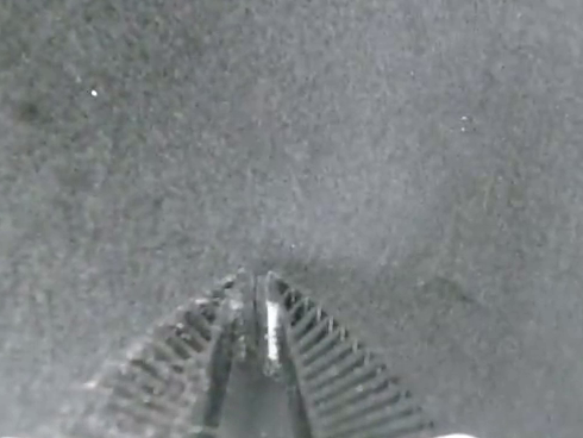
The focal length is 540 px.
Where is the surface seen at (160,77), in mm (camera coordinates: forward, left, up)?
(132, 32, 35)

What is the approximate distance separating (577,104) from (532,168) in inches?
0.98

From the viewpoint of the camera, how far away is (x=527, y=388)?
0.520 feet

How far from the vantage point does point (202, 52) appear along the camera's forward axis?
13.5 cm

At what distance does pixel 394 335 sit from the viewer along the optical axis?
0.148 metres

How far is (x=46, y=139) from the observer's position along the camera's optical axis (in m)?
0.126

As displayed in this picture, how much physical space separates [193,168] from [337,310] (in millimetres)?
53

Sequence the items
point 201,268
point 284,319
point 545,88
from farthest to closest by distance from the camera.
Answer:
point 545,88, point 201,268, point 284,319

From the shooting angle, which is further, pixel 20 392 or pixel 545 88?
pixel 545 88

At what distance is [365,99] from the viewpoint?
14.6cm

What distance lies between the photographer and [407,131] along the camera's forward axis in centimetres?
14.9

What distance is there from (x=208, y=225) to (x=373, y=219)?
0.145 feet

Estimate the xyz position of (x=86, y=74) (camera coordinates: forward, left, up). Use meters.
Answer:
(0.128, 0.049, 0.034)

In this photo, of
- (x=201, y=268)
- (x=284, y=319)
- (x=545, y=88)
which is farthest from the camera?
(x=545, y=88)

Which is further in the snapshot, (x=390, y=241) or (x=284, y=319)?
(x=390, y=241)

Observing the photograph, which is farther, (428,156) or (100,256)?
(428,156)

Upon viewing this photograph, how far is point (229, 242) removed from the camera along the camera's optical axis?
0.449ft

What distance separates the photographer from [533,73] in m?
0.158

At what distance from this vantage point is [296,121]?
141mm

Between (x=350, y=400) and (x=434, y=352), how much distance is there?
0.220 ft

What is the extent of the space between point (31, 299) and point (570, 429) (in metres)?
0.154

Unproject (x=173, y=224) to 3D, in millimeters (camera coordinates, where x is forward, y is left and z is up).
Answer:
(133, 29, -1)
